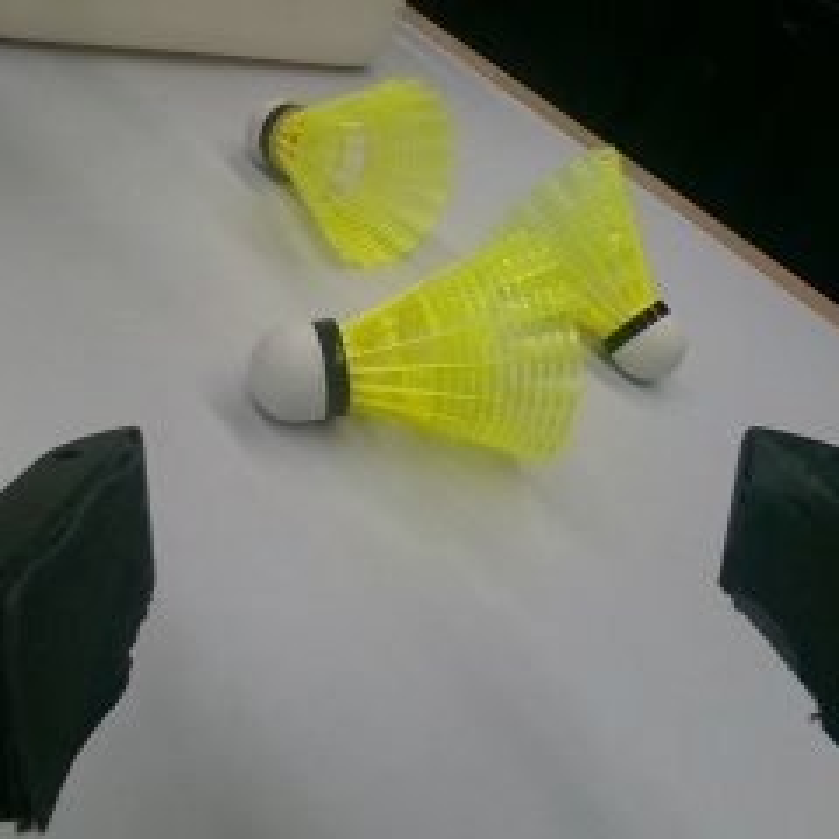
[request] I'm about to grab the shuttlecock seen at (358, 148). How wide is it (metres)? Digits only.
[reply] 0.060
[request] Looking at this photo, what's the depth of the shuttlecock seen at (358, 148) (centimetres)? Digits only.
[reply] 27.8
